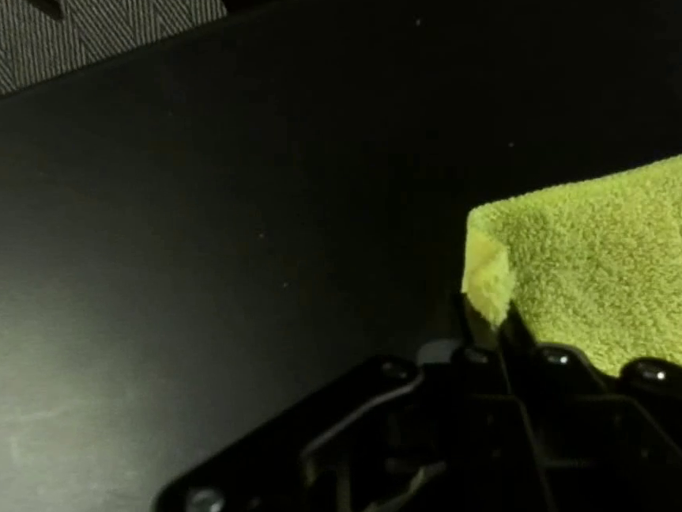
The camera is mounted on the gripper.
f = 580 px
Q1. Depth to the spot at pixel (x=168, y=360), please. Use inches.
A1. 7.5 inches.

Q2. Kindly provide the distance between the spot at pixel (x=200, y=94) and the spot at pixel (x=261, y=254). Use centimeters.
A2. 5.3 centimeters.

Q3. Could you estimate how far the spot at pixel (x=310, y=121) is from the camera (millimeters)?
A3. 182 millimeters.

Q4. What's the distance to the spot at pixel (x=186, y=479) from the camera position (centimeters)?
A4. 9.2 centimeters.

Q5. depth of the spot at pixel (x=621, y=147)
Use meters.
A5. 0.183 meters.

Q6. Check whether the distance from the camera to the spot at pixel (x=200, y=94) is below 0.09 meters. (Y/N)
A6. N.

